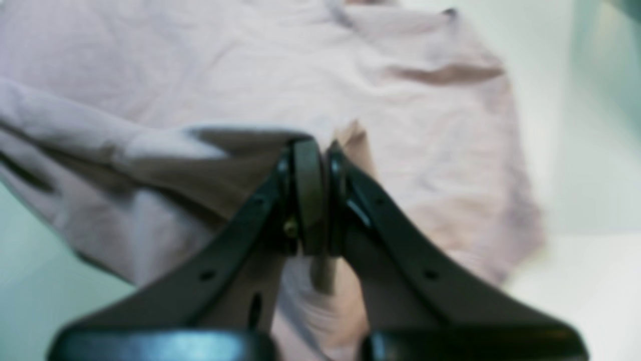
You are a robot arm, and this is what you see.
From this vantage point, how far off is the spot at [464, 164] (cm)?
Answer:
Roughly 21.9 cm.
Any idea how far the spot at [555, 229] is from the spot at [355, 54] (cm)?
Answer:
Roughly 21.9 cm.
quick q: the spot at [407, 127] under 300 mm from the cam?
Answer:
Yes.
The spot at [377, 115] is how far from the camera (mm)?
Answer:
Roughly 237 mm.
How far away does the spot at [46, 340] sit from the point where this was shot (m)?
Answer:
Roughly 0.167 m.
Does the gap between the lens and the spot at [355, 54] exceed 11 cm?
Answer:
Yes.
